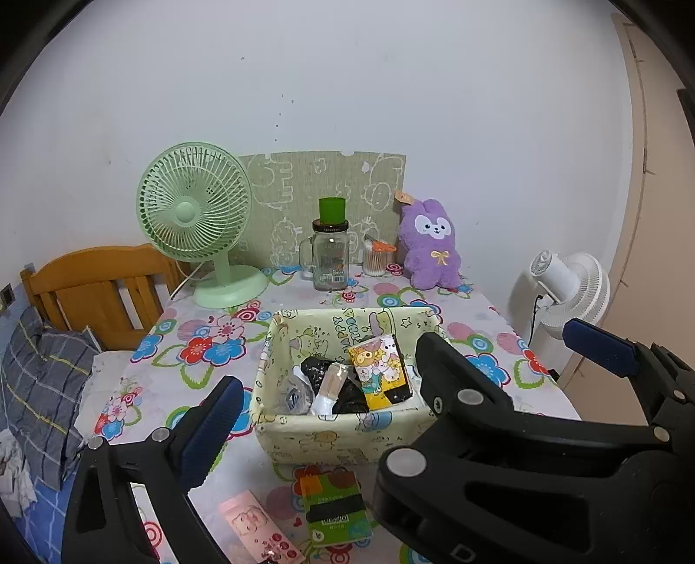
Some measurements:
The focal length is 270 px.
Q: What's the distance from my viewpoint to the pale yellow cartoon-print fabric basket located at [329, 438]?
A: Depth: 202 mm.
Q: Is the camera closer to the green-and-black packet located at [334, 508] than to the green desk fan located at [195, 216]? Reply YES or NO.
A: YES
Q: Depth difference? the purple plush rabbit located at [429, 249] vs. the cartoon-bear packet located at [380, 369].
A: The gap is 286 mm.
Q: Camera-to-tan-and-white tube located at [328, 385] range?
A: That's 267 mm.
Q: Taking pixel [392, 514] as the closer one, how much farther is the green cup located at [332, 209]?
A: The green cup located at [332, 209] is 440 mm farther back.
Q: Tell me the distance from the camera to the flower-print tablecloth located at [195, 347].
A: Around 395 mm.
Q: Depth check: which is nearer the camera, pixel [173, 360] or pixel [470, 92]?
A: Pixel [173, 360], by the look of it.
